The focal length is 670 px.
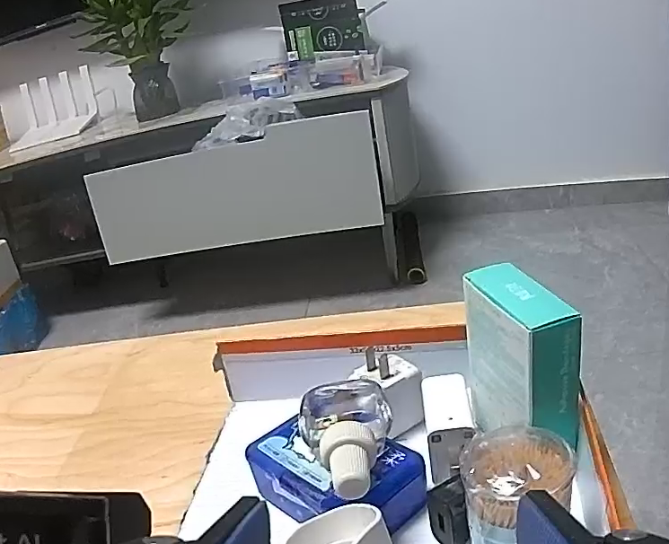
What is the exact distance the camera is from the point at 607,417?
0.925 meters

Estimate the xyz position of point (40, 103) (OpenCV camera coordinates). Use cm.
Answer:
(-77.9, -46.0, 161.2)

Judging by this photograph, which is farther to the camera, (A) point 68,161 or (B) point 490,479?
(A) point 68,161

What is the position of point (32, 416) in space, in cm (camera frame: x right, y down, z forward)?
(-24.3, 10.9, 48.6)

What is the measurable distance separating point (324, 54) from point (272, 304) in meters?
0.594

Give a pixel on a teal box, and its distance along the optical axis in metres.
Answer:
[522, 356], 0.301 metres

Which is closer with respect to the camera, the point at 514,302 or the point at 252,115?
the point at 514,302

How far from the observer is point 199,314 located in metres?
1.477

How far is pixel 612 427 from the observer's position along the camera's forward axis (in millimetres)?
901

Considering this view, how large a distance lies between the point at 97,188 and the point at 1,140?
0.578m

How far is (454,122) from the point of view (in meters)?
1.672

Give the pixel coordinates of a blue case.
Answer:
[391,496]

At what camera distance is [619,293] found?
4.193ft

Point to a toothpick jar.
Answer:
(513,509)

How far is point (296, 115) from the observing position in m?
1.292

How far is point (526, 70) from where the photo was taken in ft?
5.218

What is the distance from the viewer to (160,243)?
133.3 centimetres

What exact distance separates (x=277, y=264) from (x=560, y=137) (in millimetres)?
805

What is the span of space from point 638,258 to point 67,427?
4.290 ft

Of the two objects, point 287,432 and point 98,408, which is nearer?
point 287,432
